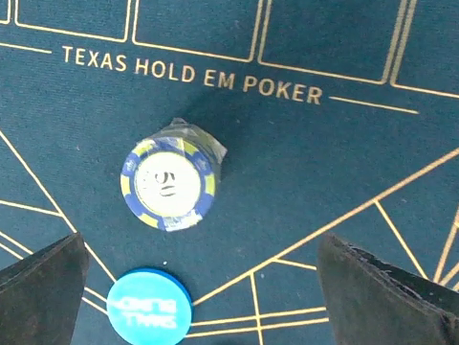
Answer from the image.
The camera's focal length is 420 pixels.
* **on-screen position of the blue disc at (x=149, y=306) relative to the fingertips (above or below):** below
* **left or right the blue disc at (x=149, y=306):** left
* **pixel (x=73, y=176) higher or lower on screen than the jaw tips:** higher
